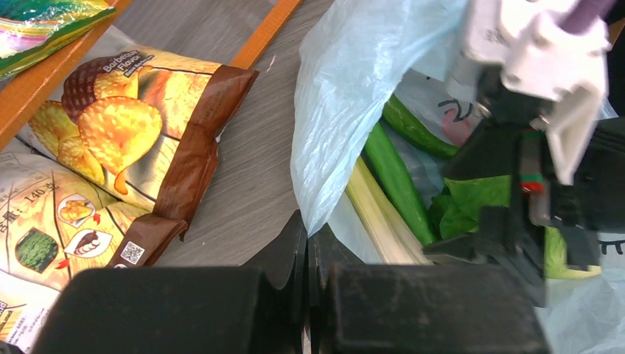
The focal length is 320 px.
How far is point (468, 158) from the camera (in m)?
0.234
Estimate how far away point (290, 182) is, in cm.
35.7
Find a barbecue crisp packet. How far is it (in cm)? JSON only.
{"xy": [129, 125], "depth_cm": 27.1}
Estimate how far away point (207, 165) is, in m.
0.312
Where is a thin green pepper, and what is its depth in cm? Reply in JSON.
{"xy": [387, 162], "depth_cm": 33.3}
